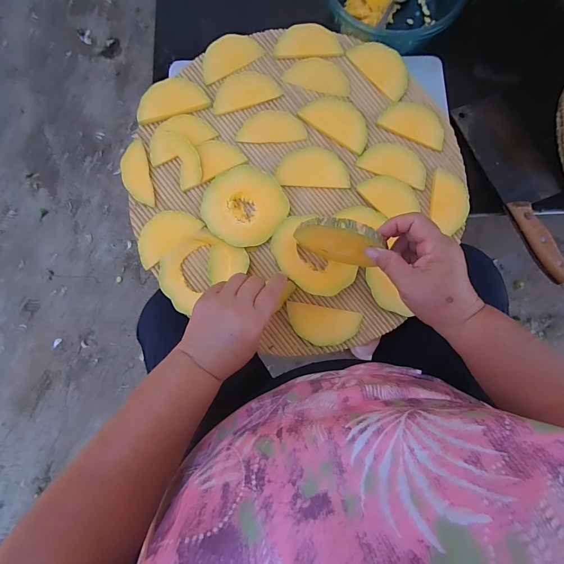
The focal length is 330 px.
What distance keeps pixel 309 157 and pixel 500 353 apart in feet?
1.05

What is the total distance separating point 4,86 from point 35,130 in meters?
0.17

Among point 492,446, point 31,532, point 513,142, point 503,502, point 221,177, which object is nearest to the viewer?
point 503,502

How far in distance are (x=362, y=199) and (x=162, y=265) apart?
0.915ft

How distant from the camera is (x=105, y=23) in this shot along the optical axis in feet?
3.58

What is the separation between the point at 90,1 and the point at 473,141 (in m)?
1.34

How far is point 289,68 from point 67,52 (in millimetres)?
1038

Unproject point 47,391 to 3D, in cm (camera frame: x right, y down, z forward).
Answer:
(-64.8, 30.2, 90.1)

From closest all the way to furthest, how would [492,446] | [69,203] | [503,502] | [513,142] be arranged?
[503,502] → [492,446] → [513,142] → [69,203]

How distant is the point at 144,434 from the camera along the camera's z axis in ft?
0.90

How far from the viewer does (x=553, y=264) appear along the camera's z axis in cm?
46.4

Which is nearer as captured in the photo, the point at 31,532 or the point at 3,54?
the point at 31,532

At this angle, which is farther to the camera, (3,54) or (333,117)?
(3,54)

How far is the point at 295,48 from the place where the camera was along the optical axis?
452 mm

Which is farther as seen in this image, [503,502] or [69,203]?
[69,203]

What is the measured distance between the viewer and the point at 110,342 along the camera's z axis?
2.990 ft

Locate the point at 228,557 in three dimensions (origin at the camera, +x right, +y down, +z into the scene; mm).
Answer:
(-27, 139, 165)

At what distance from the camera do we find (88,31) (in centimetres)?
108.2

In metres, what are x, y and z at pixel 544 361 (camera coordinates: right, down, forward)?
(0.219, 0.066, 0.272)

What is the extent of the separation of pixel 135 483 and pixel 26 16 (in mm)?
1523

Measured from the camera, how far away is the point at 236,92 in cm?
44.7

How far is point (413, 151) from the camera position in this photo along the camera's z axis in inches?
17.80

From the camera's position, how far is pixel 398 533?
6.88 inches
